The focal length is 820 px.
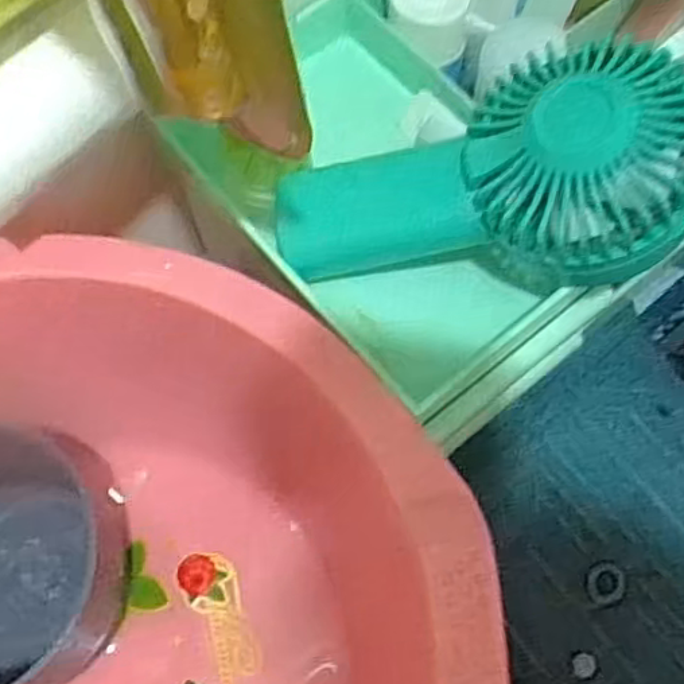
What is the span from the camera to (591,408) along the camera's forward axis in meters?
0.385

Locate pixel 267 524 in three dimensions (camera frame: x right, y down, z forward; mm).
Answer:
(-33, 80, 363)

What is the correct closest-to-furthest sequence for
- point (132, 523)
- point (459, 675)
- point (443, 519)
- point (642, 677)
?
point (459, 675) < point (443, 519) < point (642, 677) < point (132, 523)

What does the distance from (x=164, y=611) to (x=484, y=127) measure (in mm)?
240

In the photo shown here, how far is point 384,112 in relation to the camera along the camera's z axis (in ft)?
1.119

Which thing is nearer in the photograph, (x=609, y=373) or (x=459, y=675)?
(x=459, y=675)

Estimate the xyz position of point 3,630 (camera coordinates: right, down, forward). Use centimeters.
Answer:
(-14.5, 12.4, 35.4)

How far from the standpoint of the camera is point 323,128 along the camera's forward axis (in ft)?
1.168

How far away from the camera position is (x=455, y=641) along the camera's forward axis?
0.752 ft

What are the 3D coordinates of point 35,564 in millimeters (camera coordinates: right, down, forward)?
(-135, 99, 366)

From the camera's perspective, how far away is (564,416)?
0.384m

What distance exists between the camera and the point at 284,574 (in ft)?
1.161

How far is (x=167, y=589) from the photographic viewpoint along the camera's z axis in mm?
360

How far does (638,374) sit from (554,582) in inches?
4.19

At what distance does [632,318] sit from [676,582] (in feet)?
0.409

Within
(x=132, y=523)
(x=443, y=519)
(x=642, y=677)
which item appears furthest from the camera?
(x=132, y=523)

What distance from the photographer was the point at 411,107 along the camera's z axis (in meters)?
0.333

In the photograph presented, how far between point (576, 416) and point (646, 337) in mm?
54

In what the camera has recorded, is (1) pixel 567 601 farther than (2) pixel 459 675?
Yes

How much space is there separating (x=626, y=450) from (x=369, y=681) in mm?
157

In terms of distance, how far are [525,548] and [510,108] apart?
194 millimetres

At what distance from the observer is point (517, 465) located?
0.378 metres

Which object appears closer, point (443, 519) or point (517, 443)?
point (443, 519)
